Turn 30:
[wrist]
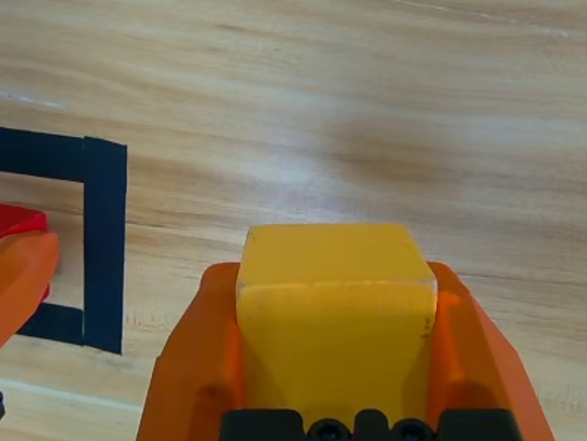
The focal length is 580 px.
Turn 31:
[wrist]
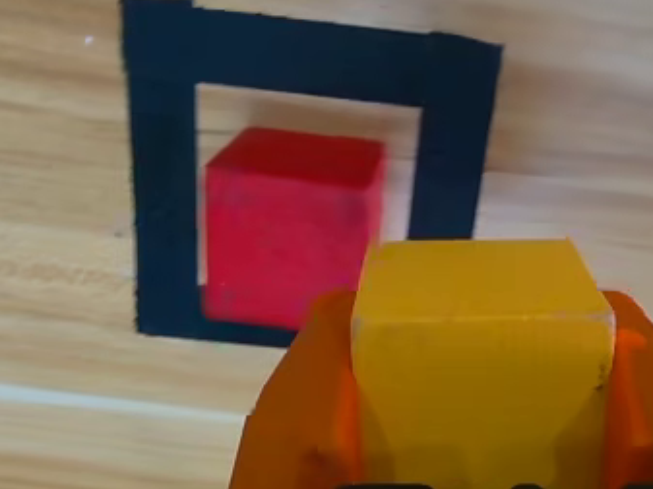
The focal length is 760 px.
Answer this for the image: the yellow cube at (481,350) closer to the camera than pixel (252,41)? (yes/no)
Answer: Yes.
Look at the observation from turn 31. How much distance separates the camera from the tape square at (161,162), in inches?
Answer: 9.0 in.
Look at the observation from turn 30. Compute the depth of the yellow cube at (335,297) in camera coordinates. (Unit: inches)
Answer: 4.5 in.
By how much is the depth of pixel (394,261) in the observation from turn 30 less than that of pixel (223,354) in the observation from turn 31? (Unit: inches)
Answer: 5.1 in.
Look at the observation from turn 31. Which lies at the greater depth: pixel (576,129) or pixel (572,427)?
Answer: Pixel (576,129).
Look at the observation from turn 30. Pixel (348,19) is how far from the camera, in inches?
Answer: 8.8 in.
